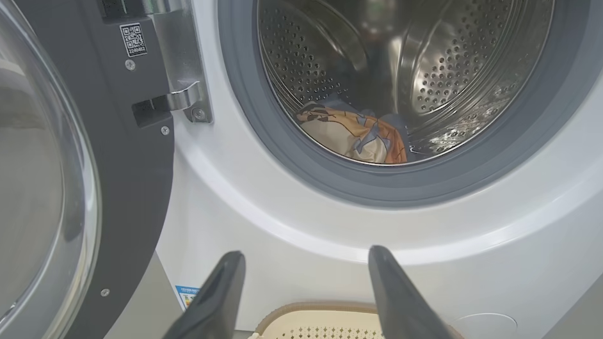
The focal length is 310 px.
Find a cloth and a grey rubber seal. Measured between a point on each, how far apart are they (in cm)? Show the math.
Cloth: pixel (362, 135), depth ~ 50.3 cm
Grey rubber seal: pixel (431, 182), depth ~ 34.4 cm
Difference across the image ~ 9.8 cm
Depth difference = 50.3 - 34.4 = 15.9 cm
Distance = sqrt(difference across the image**2 + depth difference**2) = sqrt(9.8**2 + 15.9**2) = 18.7 cm
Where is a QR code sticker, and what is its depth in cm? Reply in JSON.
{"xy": [132, 30], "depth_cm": 21.1}
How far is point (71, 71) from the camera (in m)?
0.185
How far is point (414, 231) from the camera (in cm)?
38.1
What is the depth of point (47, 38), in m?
0.169
